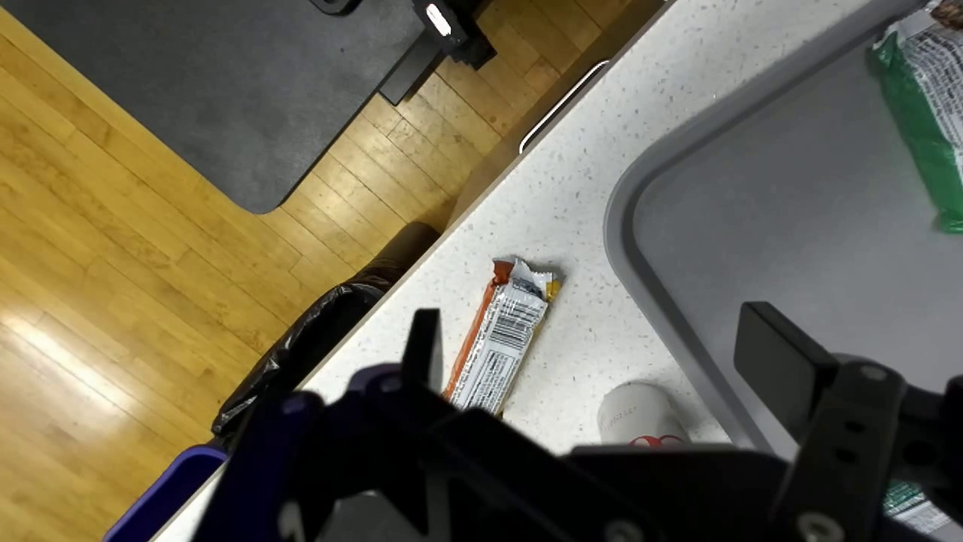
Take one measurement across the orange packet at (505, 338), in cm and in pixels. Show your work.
Real span ≈ 4.0 cm
Edges: (471, 325), (528, 347)
Span in the image = √((528 − 471)² + (347 − 325)²) = 61 px
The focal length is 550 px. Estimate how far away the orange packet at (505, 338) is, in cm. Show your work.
Distance from the camera = focal length × real span / span in the image = 550 × 4.0 / 61 = 36.1 cm
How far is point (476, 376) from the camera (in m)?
0.369
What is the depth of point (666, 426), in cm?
33.9
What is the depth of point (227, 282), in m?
1.349
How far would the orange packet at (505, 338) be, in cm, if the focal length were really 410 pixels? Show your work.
Distance from the camera = focal length × real span / span in the image = 410 × 4.0 / 61 = 26.9 cm
